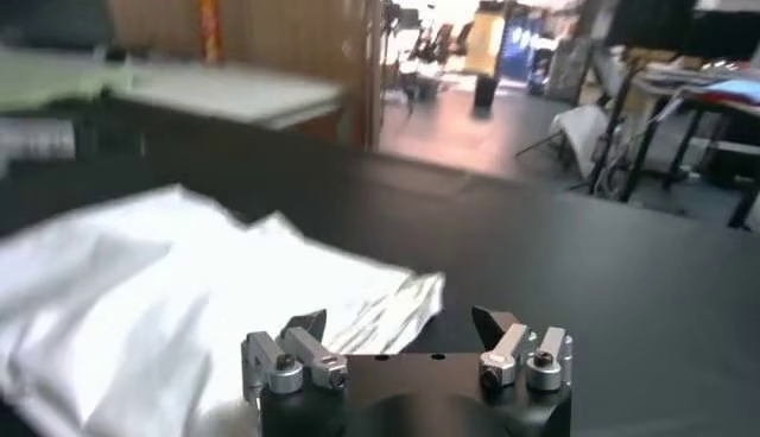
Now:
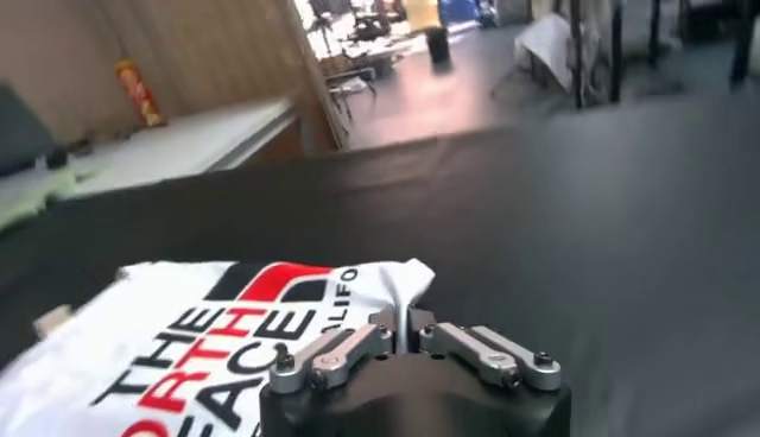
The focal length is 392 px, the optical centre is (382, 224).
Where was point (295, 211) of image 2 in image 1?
[330, 183]
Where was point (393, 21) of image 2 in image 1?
[453, 53]
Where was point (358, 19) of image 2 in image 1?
[420, 39]
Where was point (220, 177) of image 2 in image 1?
[265, 133]
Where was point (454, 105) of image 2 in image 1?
[479, 150]
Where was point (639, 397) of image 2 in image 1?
hidden
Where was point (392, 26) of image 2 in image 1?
[450, 57]
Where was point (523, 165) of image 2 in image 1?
[527, 218]
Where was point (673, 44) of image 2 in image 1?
[691, 176]
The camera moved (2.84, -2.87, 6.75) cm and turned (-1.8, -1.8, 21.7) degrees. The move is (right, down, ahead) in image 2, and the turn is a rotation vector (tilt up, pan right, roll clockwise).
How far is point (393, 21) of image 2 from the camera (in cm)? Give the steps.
Match in image 1: (453, 53)
Lens distortion: small
Corrected for the turn = (453, 53) rotated by (1.8, 1.8, -21.7) degrees = (395, 21)
Disparity in x = 395 - 393 = 2 px, too small to triangulate
Depth ~ 576.9 cm
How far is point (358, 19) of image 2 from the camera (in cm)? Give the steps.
Match in image 1: (420, 39)
Lens distortion: small
Corrected for the turn = (420, 39) rotated by (1.8, 1.8, -21.7) degrees = (358, 21)
Disparity in y = 21 - 19 = 2 px, too small to triangulate
Depth ~ 550.5 cm
